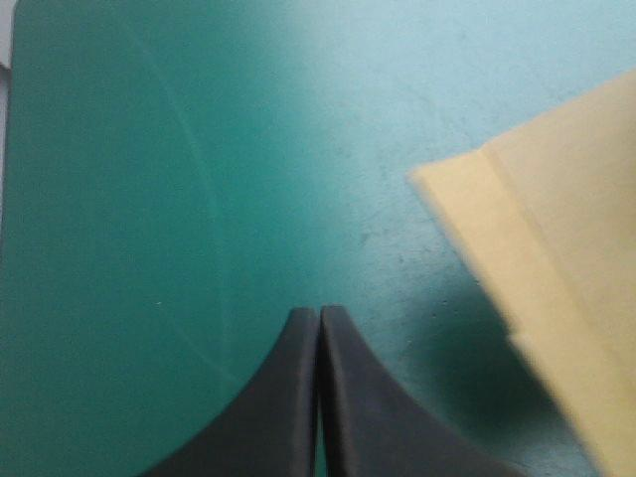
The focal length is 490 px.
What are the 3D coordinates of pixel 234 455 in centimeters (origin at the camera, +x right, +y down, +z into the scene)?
(-1.0, 3.0, 6.2)

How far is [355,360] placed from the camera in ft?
0.297

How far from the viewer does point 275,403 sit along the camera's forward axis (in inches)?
2.99

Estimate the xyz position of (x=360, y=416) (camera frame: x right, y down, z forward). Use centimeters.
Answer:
(0.7, 3.0, 7.3)

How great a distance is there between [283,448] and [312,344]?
3.4 centimetres

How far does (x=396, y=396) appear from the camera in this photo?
80 millimetres

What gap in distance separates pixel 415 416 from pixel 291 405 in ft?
0.061

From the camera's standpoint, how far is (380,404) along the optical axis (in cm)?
7.6

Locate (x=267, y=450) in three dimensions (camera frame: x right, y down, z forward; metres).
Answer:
(-0.006, 0.030, 0.063)

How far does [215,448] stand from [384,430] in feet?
0.075

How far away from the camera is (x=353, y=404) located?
7.6 centimetres

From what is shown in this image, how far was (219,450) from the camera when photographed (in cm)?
6.4

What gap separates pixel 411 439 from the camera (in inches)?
2.59

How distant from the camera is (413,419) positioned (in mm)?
72

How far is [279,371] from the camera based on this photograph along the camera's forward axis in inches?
3.42
